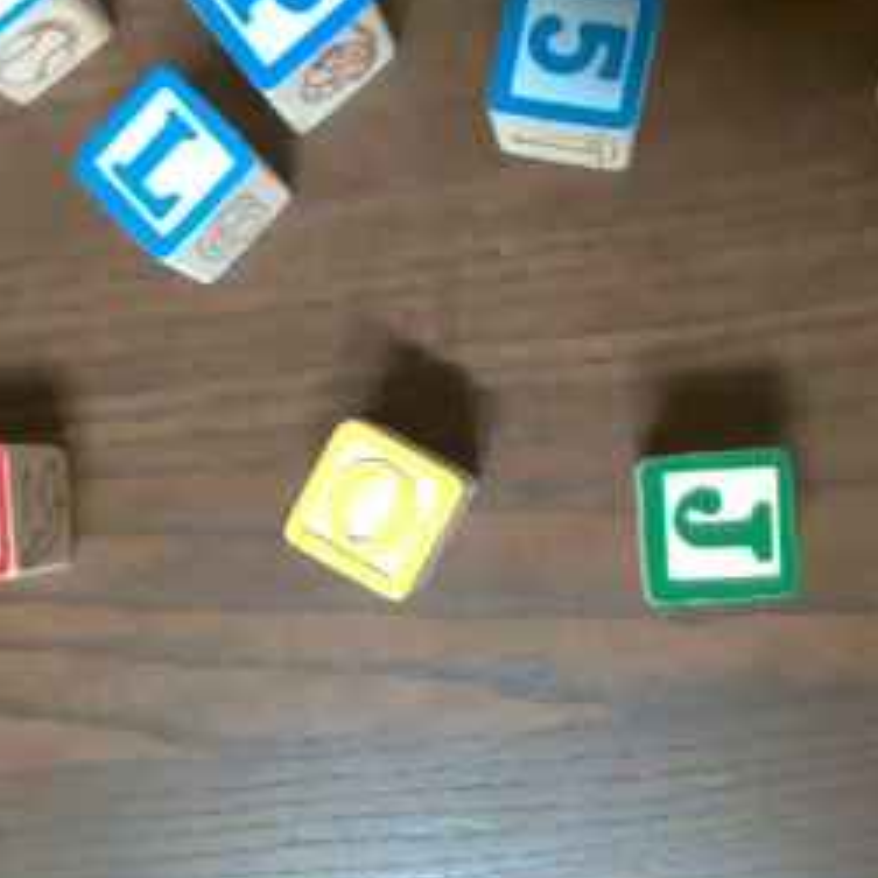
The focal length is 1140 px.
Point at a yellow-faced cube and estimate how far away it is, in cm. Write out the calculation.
Pixel: (386, 494)
Edges: (311, 476), (443, 542)
Size in pixels = sqrt((443 - 311)**2 + (542 - 476)**2) = 148 px
True size ~ 3.1 cm
Distance = focal length * true size / size in pixels = 1140 * 3.1 / 148 = 23.9 cm
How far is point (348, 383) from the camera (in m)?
0.268
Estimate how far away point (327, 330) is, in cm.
26.8
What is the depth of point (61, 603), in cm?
28.4
